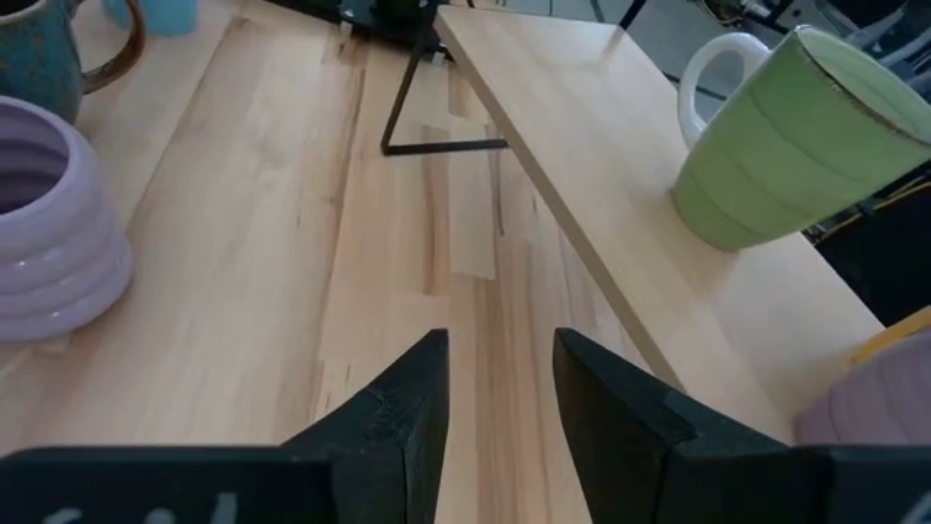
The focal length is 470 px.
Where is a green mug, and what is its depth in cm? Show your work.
Pixel: (786, 139)
Endpoints: (732, 96), (852, 205)
Apparent size = sqrt((852 - 732)^2 + (205 - 96)^2) = 162 px
Physical size: about 8.0 cm
Distance = focal length * physical size / apparent size = 470 * 8.0 / 162 = 23.2 cm
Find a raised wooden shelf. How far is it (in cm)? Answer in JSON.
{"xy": [611, 204], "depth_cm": 27.8}
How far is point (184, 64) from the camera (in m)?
0.41
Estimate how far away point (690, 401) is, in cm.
7.1
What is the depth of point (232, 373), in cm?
28.9
